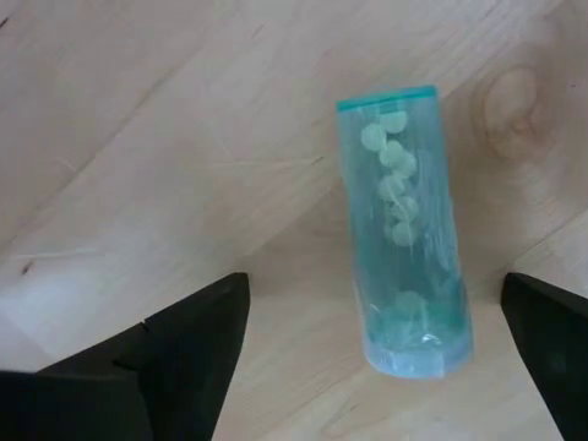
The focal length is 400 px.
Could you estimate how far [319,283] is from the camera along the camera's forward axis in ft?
0.36

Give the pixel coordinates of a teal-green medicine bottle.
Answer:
(404, 233)

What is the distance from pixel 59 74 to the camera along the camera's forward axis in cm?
10.7

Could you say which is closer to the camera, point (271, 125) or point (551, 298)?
point (551, 298)

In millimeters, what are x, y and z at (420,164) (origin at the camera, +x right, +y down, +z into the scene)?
(29, -13, 88)

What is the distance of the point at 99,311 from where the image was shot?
0.403 ft

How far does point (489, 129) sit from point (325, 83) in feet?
0.14

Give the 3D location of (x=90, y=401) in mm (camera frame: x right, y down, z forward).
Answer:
(-26, 23, 52)

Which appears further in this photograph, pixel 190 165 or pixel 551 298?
pixel 190 165

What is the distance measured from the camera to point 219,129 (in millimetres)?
104

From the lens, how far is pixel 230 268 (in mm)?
113

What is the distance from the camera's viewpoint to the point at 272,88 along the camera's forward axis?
99 millimetres

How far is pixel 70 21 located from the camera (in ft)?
0.34

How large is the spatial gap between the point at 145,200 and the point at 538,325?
102mm

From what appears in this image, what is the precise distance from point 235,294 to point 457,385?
0.07 meters

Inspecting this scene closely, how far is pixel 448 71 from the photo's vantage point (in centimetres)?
9.1

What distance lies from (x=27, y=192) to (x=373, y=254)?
0.10 metres
